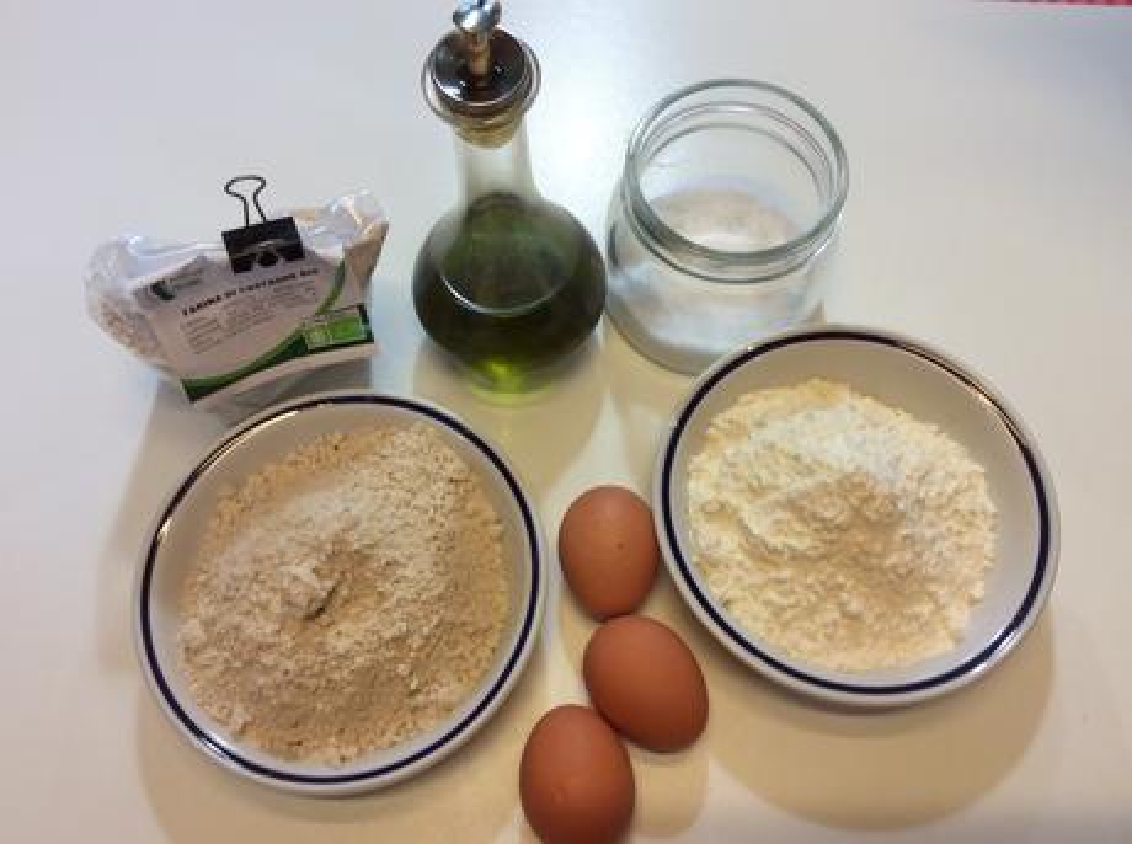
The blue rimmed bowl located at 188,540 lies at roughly 27.9 inches from the camera.
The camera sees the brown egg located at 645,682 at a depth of 26.2 inches.
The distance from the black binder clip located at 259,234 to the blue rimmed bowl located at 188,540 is 5.2 inches.
